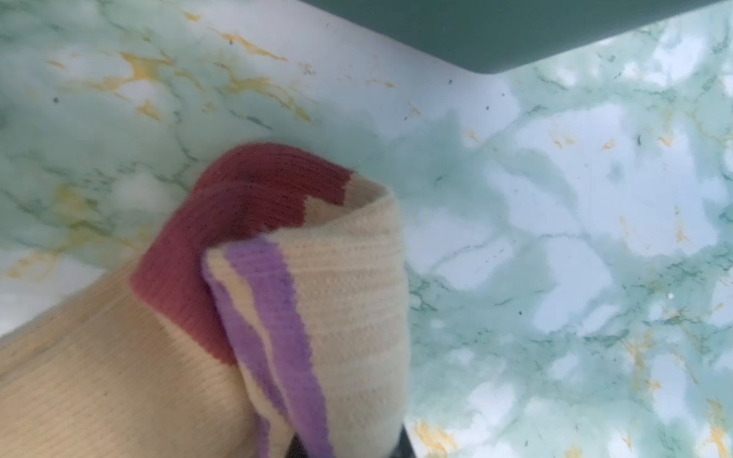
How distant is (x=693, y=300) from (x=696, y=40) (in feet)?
0.386

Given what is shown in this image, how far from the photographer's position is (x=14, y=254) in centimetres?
8.6

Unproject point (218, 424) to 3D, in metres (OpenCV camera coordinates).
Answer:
(-0.040, 0.050, 0.101)

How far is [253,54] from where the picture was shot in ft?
0.347

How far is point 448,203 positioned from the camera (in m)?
0.136

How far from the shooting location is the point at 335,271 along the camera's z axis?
0.231 feet

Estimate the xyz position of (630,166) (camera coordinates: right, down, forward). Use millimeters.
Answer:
(115, -26, 174)

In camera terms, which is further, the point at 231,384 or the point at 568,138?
the point at 568,138

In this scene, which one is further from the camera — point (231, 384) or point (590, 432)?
point (590, 432)

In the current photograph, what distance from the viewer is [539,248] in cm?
15.4

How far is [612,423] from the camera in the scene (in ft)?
0.580

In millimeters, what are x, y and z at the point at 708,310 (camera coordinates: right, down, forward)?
(170, 38, 203)

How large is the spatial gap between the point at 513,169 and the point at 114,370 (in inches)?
5.55

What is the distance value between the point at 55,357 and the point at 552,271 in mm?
165

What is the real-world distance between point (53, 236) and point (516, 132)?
0.150m

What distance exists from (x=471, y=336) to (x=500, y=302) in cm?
1.7

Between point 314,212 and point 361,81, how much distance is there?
0.046 meters

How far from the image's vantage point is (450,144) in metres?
0.135

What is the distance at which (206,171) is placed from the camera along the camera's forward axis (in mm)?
100

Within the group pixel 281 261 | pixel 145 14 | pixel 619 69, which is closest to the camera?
pixel 281 261

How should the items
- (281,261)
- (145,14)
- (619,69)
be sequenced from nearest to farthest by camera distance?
(281,261), (145,14), (619,69)

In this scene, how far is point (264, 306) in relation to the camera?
0.237 ft

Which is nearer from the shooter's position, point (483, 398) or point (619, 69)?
point (483, 398)
